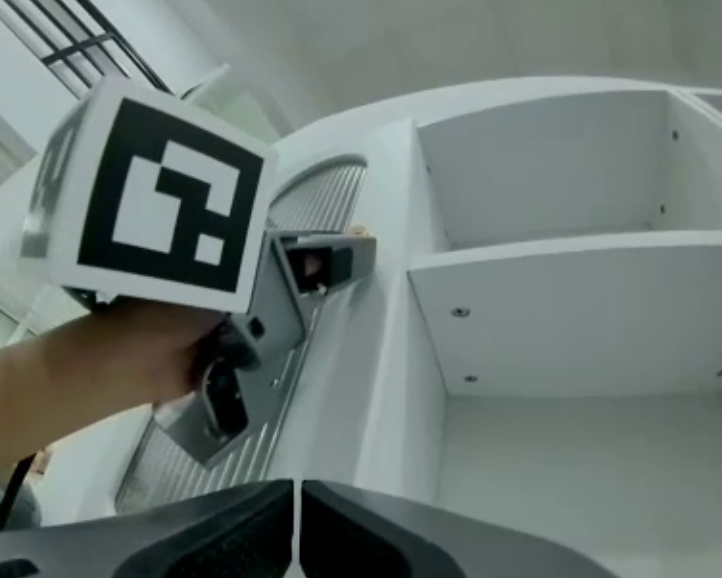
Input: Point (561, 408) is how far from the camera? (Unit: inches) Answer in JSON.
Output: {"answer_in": 12.6}
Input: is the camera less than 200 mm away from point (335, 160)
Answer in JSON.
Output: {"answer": false}
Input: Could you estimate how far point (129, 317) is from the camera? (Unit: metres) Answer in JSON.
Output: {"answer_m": 0.101}
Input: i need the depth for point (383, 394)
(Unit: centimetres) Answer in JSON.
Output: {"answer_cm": 16.2}
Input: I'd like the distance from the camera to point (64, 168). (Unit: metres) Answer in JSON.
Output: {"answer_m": 0.054}
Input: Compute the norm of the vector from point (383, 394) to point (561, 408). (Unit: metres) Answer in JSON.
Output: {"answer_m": 0.297}
